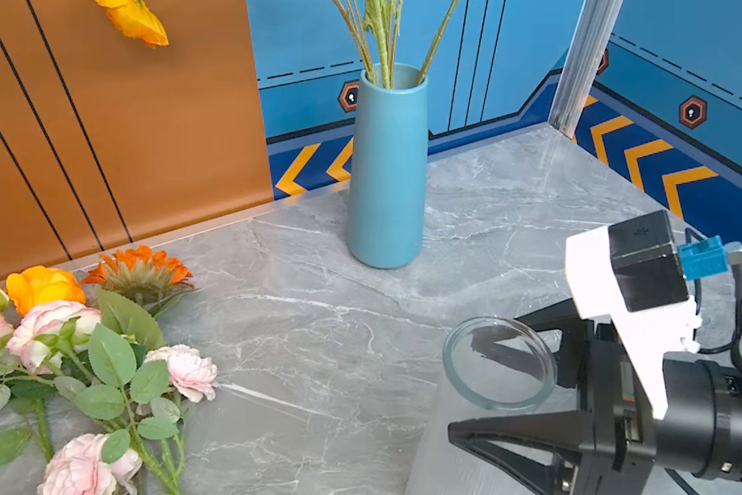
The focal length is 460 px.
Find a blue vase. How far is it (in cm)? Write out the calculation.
Pixel: (390, 158)
Edges: (384, 267), (392, 88)
Apparent size = sqrt((392 - 384)^2 + (267 - 88)^2) = 179 px
Real size ≈ 20.6 cm
Depth = focal length * real size / apparent size = 460 * 20.6 / 179 = 52.9 cm
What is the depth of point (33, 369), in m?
0.438
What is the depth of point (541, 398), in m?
0.262
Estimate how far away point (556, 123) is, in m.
0.920
